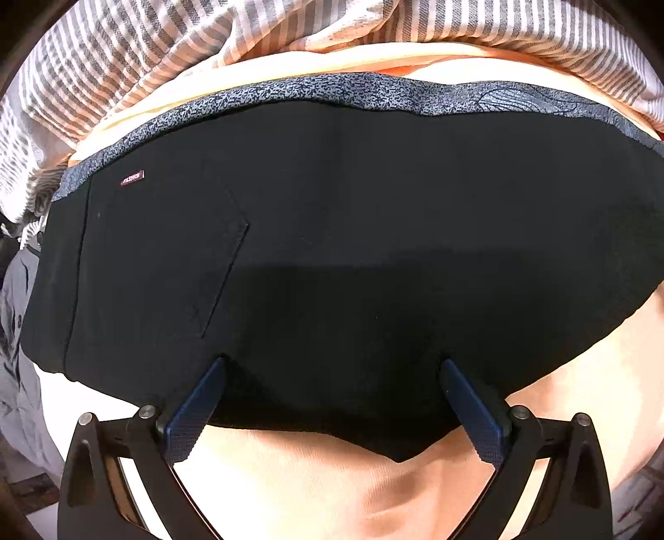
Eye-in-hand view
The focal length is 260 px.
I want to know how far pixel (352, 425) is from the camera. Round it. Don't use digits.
thirteen centimetres
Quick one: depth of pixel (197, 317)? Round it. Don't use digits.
fourteen centimetres
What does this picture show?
A folded black garment with a patterned waistband lies on peach and striped fabrics, with two gripper fingers reaching in from the bottom.
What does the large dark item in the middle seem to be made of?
Woven cloth
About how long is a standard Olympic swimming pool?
An Olympic swimming pool is 50 metres long.
